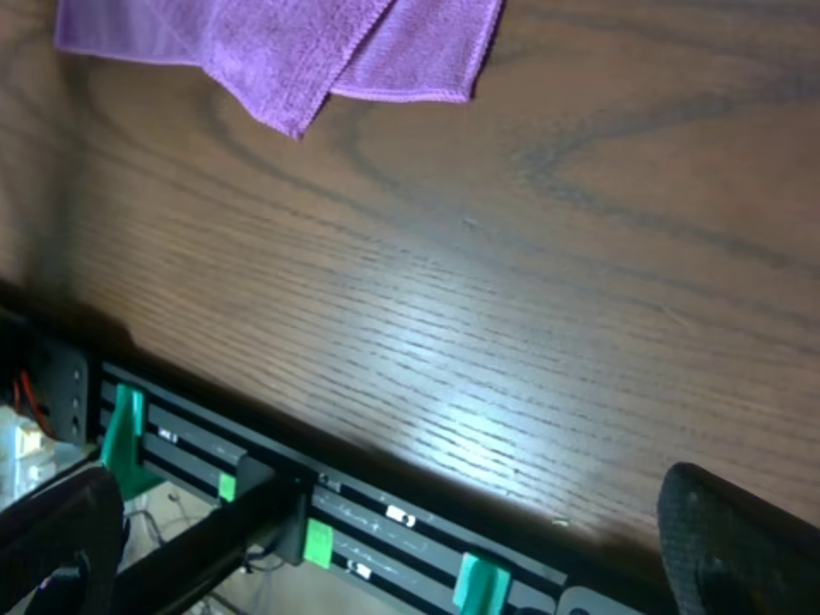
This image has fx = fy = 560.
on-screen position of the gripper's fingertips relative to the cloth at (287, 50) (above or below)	below
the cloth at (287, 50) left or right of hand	left
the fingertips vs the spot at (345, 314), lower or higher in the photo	lower
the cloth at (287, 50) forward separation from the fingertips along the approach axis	0.237 m
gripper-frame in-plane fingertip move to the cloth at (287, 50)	left: 0.050 m, then up: 0.072 m
